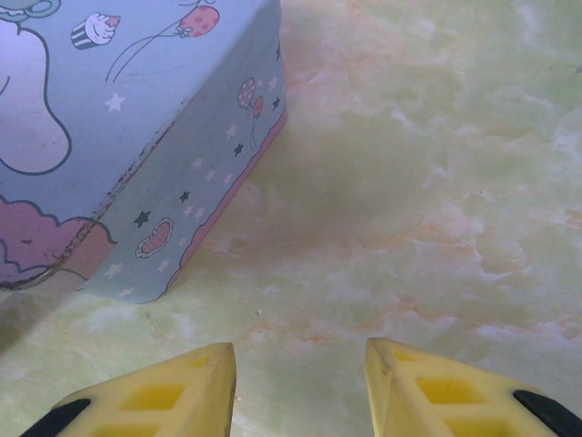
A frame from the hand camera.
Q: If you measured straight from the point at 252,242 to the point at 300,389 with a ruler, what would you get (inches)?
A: 2.6 inches
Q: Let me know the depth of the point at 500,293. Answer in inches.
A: 6.0 inches
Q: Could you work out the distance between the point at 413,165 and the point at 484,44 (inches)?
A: 3.4 inches
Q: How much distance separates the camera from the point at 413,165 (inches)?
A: 6.9 inches
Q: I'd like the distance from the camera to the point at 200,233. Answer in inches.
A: 6.3 inches
